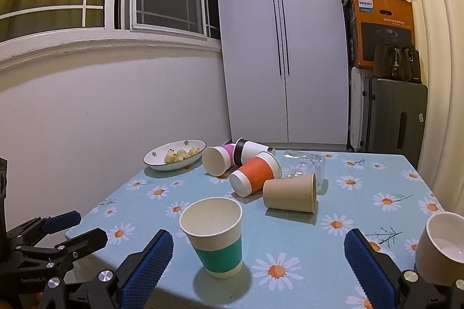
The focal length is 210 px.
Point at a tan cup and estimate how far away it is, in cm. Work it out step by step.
Location: (295, 194)
Opposite edges: (263, 193), (316, 193)
Size in pixels = 316 - 263 = 53 px
Real size ~ 9.1 cm
Depth = focal length * real size / size in pixels = 210 * 9.1 / 53 = 36.1 cm
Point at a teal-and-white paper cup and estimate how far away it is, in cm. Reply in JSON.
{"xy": [210, 222], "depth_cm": 26.8}
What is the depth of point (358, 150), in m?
1.428
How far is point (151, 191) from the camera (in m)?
0.481
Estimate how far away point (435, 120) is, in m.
0.844
